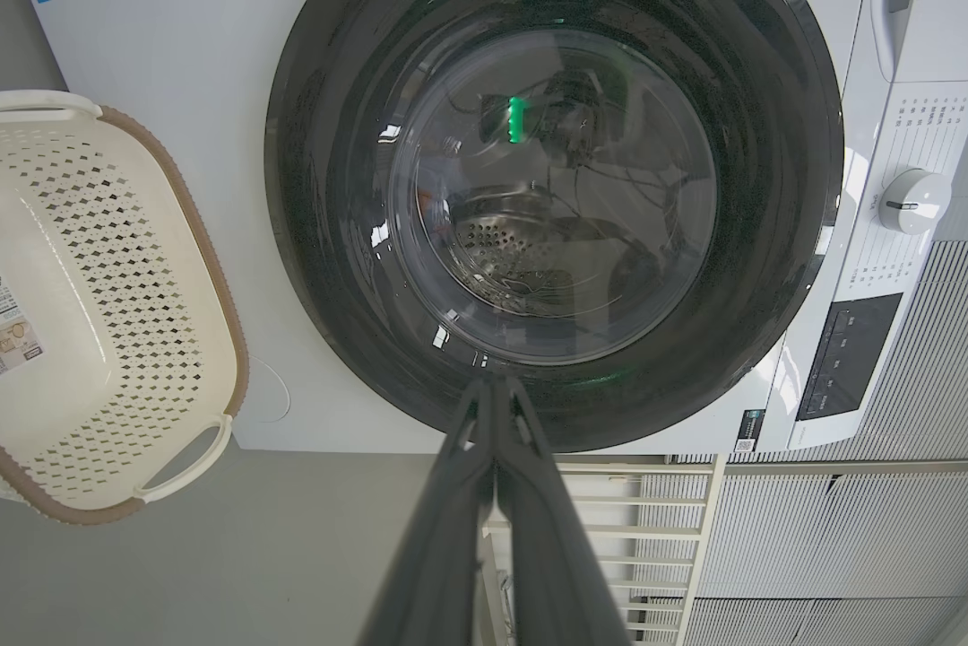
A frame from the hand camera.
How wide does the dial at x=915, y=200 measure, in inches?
1.9 in

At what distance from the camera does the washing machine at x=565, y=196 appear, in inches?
15.9 in

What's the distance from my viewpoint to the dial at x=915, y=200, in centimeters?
33.4 cm

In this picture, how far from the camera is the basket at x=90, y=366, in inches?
16.0 in

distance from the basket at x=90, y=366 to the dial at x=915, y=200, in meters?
0.744 m

